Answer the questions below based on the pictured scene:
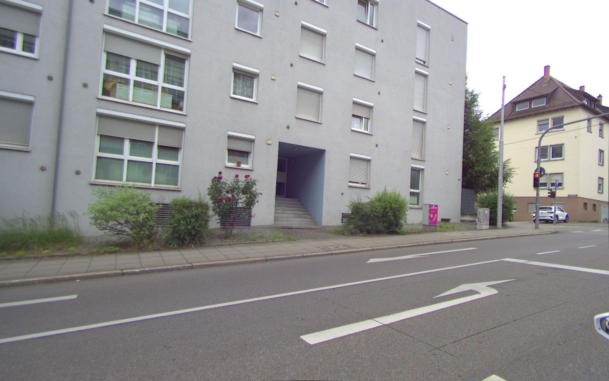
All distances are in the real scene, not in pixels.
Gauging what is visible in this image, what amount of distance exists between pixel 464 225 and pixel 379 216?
6206 mm

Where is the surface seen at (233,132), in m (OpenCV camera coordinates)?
(-2.99, -2.34, 12.71)

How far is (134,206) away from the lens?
878cm

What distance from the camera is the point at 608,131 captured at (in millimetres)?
35833

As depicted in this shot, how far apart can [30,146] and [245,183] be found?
21.3 ft

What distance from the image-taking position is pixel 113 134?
35.4ft

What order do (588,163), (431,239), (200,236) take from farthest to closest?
(588,163) → (431,239) → (200,236)

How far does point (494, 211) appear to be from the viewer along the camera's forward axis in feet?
59.9

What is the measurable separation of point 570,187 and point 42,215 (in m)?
40.7

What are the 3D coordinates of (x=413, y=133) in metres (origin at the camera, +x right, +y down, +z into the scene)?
(6.31, -3.36, 18.41)

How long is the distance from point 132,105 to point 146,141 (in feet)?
4.14

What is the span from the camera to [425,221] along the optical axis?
14.6m

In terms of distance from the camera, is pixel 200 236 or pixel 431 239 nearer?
pixel 200 236

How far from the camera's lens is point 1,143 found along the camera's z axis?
9.26 metres

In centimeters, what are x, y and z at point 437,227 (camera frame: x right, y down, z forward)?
(641, 163, 1526)

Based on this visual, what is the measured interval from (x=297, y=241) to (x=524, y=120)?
36316 mm

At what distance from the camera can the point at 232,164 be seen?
41.5ft

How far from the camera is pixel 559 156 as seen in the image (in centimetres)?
3213

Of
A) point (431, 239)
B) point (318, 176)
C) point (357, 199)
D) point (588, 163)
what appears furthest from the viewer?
point (588, 163)

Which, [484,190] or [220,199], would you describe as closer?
[220,199]

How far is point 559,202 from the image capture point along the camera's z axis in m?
32.1

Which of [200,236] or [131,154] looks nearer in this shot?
[200,236]

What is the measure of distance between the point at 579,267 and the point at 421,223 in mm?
7817
